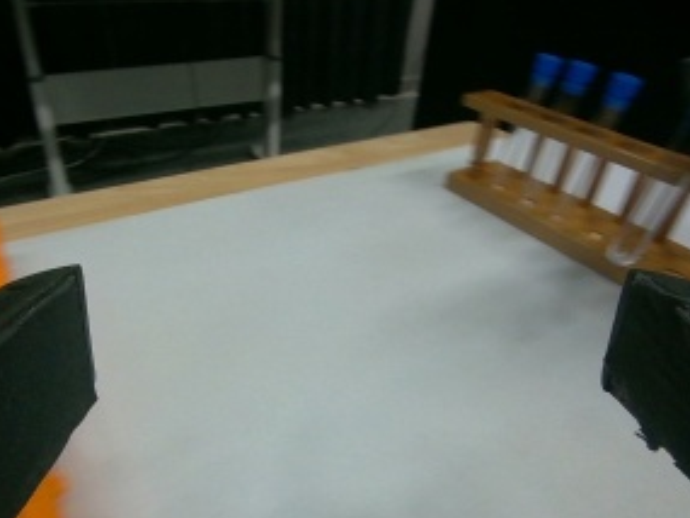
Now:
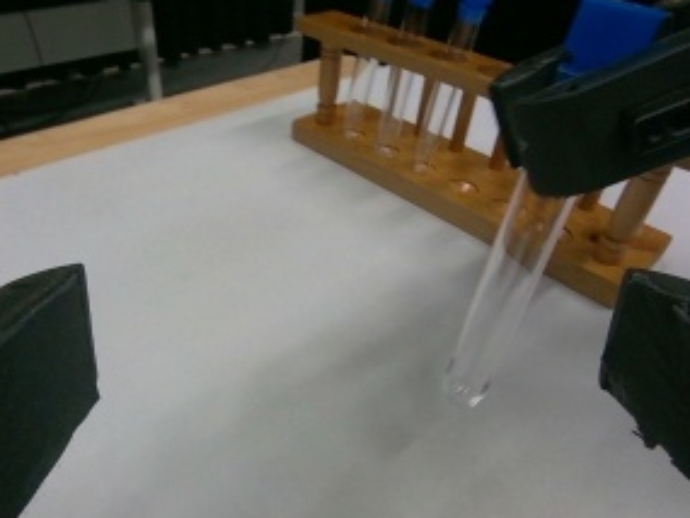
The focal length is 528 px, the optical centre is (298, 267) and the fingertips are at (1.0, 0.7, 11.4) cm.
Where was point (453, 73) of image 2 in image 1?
[595, 145]
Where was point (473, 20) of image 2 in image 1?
[616, 108]
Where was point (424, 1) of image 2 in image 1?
[574, 90]
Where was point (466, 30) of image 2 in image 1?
[609, 114]
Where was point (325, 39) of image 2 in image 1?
[484, 112]
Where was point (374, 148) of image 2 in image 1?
[517, 200]
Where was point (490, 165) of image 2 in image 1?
[616, 221]
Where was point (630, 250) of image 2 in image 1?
out of view
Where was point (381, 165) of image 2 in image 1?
[523, 213]
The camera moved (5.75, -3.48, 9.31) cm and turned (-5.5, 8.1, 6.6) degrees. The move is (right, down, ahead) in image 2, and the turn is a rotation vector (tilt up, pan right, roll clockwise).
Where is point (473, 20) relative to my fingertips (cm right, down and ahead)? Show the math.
Same point in image 1: (616, 108)
Lens distortion: small, but the point shifts too little to triangulate reliably
Depth ≈ 27.3 cm
Right of the camera = (x − centre x) × depth / focal length = (473 − 298) × 27.3 / 528 = 9.0 cm
Down from the camera = (y − centre y) × depth / focal length = (20 − 267) × 27.3 / 528 = -12.8 cm
From the fingertips = (right, down, depth) − fingertips = (9.0, -12.8, 27.3) − (1.0, 0.7, 11.4) = (8.0, -13.5, 15.9) cm
Between the fingers? no
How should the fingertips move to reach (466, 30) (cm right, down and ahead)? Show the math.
Same point in image 1: (609, 114)
Lens distortion: small, but the point shifts too little to triangulate reliably
Depth ≈ 27.8 cm
Right of the camera = (x − centre x) × depth / focal length = (466 − 298) × 27.8 / 528 = 8.8 cm
Down from the camera = (y − centre y) × depth / focal length = (30 − 267) × 27.8 / 528 = -12.5 cm
From the fingertips = (right, down, depth) − fingertips = (8.8, -12.5, 27.8) − (1.0, 0.7, 11.4) = (7.8, -13.2, 16.4) cm
Between the fingers? no
